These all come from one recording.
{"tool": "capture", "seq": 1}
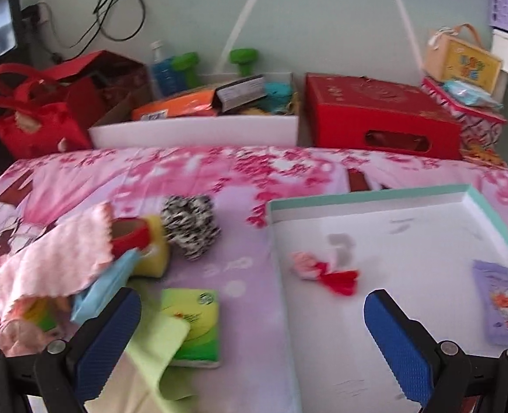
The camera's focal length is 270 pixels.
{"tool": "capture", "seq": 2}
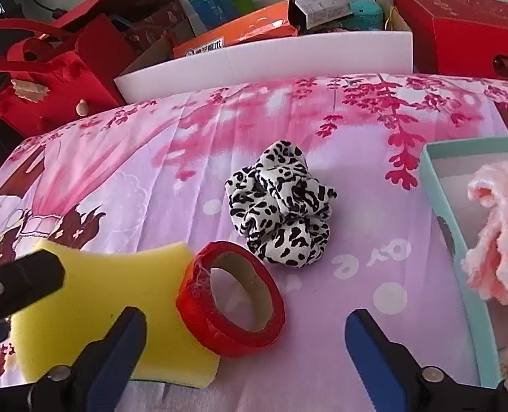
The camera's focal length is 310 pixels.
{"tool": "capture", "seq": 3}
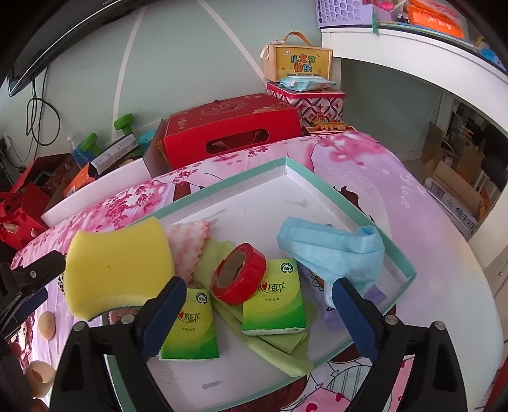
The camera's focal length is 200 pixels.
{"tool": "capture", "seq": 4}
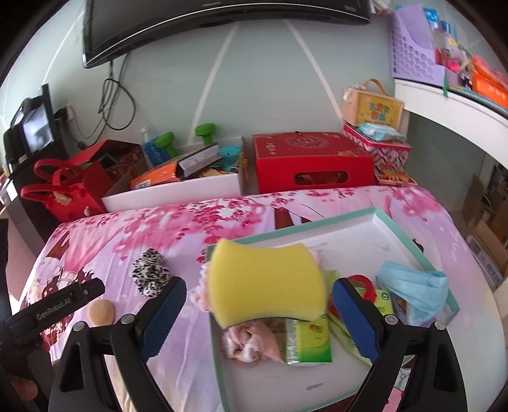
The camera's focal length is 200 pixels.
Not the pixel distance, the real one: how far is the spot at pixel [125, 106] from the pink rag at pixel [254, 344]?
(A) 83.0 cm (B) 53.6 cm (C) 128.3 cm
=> A
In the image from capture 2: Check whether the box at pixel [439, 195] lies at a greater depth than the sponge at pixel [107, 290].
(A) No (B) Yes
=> B
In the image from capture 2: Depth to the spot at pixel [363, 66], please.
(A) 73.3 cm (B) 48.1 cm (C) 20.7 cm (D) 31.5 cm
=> D
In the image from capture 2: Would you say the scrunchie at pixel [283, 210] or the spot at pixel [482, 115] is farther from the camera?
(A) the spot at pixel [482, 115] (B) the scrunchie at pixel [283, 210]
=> A
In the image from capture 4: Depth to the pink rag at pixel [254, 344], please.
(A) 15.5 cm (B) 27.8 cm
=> A
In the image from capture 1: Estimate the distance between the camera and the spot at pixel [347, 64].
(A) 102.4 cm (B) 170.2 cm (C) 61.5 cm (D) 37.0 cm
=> C
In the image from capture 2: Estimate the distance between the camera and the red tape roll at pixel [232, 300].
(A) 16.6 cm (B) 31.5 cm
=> A
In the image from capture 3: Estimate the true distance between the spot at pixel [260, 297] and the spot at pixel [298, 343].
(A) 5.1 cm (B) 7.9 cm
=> A
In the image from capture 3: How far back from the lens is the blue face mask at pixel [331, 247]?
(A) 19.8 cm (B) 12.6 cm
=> B
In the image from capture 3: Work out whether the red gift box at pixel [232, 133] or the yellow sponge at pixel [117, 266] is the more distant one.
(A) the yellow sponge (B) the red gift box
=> B
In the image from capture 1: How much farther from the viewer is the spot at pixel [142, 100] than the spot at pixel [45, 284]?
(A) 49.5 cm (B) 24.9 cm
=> A
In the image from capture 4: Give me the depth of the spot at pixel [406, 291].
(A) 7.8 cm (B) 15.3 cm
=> B
